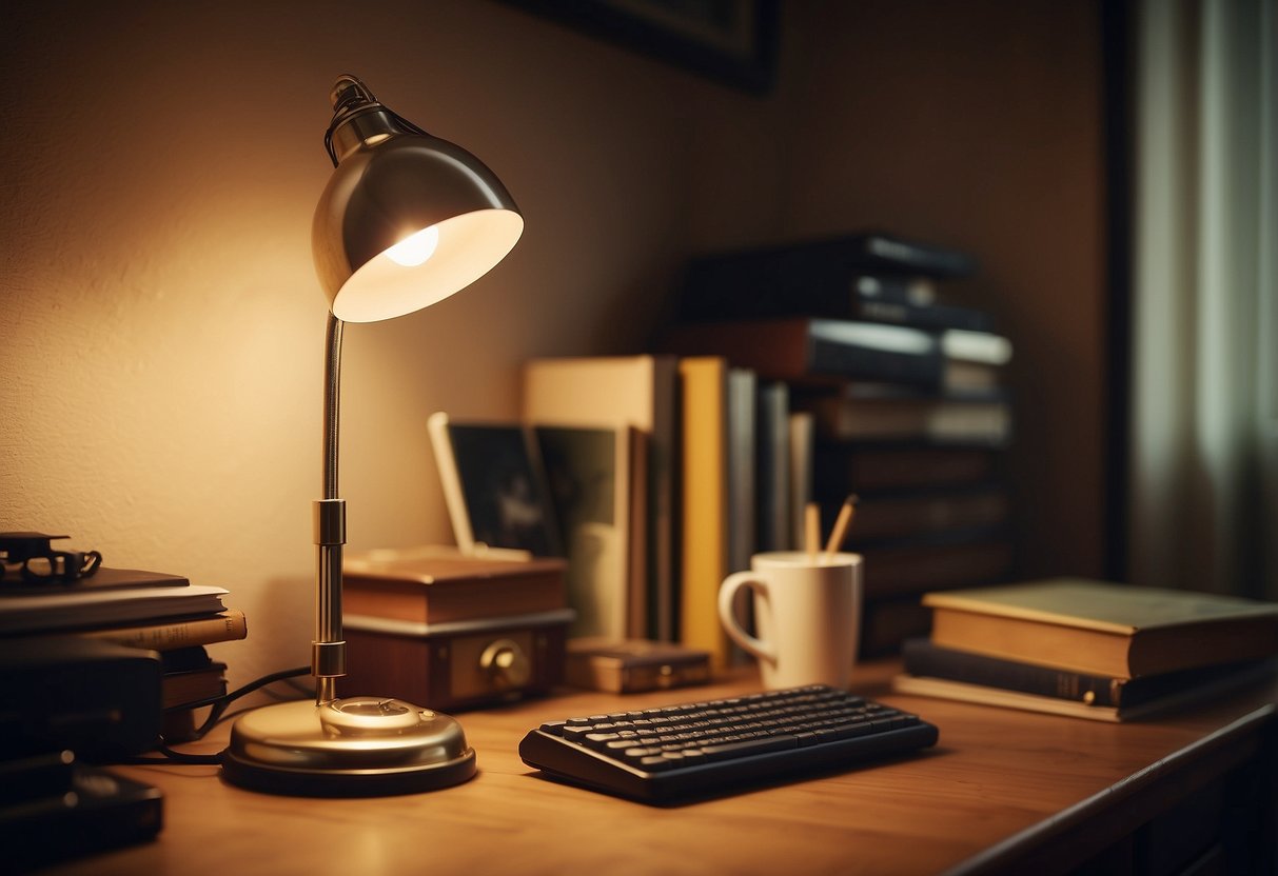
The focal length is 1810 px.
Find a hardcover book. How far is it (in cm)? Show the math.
Position in the image: (704, 502)
Edges: (704, 356), (712, 663)
Size in the image = √((712 − 704)² + (663 − 356)²) = 307 px
Physical size ≈ 23.8 cm
Distance = focal length × physical size ÷ size in the image = 1810 × 23.8 ÷ 307 = 140.3 cm
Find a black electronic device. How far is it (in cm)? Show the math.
Position in the image: (722, 742)
Edges: (523, 757), (934, 727)
Size in the image = √((934 − 523)² + (757 − 727)²) = 412 px
Physical size ≈ 24.3 cm
Distance = focal length × physical size ÷ size in the image = 1810 × 24.3 ÷ 412 = 106.8 cm
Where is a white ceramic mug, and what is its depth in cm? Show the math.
Position in the image: (799, 616)
Edges: (764, 553), (841, 688)
Size in the image = √((841 − 764)² + (688 − 553)²) = 155 px
Physical size ≈ 11.1 cm
Distance = focal length × physical size ÷ size in the image = 1810 × 11.1 ÷ 155 = 129.6 cm
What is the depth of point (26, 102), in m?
1.15
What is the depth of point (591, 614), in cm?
141.5
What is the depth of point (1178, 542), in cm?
163.5
